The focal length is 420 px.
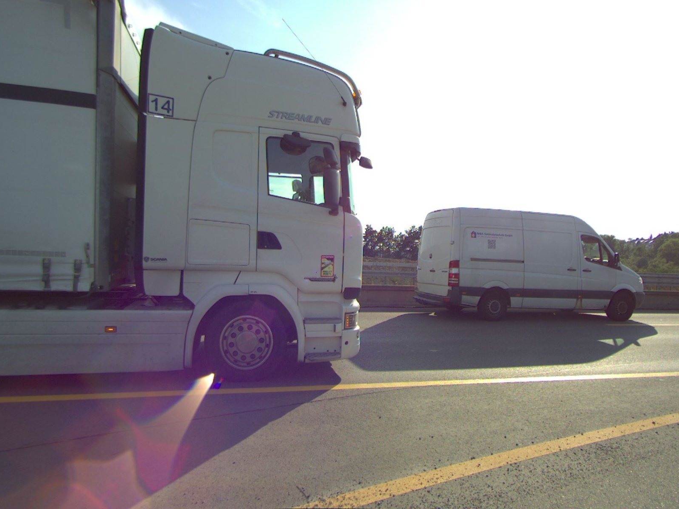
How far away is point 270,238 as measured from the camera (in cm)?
470

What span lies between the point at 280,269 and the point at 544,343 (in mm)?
5035

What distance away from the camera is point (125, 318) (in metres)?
4.25

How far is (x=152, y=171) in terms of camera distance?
4.33 metres

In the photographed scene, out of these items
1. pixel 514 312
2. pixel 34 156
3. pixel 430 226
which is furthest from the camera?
pixel 514 312

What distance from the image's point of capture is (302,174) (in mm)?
4653

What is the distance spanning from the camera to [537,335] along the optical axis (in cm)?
799

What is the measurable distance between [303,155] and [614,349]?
601cm

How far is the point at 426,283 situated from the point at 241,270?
5.90 meters

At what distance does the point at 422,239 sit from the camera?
9915 millimetres

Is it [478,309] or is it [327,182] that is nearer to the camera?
[327,182]

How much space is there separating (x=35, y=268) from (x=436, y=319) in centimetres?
767

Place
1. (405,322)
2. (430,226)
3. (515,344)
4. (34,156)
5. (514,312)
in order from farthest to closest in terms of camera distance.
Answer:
(514,312) → (430,226) → (405,322) → (515,344) → (34,156)

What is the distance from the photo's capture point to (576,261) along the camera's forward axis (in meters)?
10.5

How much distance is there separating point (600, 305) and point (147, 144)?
36.0 feet

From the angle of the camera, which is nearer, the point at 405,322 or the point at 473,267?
the point at 405,322

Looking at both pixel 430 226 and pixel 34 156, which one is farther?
pixel 430 226

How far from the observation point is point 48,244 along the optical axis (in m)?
4.07

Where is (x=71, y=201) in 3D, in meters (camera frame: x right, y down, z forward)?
(-2.72, -0.52, 4.16)

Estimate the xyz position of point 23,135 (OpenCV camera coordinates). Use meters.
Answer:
(-3.06, -1.11, 3.95)

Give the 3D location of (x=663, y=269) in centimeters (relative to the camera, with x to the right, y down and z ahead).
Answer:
(1993, 91, 2635)

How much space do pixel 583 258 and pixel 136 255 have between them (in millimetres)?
10271

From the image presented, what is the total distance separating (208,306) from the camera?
452 cm
